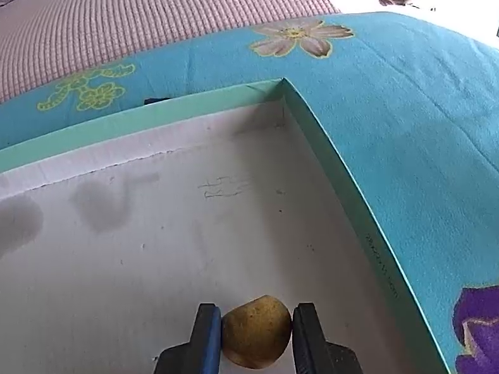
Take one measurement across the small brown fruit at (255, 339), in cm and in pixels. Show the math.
Actual size ≈ 2.4 cm
Edges: (255, 369), (257, 297)
Size in the image = √((257 − 255)² + (369 − 297)²) = 72 px
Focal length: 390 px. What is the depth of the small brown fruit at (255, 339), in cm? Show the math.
Depth = focal length × actual size ÷ size in the image = 390 × 2.4 ÷ 72 = 13.0 cm
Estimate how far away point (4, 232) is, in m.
0.185
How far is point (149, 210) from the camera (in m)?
0.185
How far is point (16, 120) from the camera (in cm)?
25.6
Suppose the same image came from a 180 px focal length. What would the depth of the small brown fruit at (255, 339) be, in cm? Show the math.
Depth = focal length × actual size ÷ size in the image = 180 × 2.4 ÷ 72 = 6.0 cm
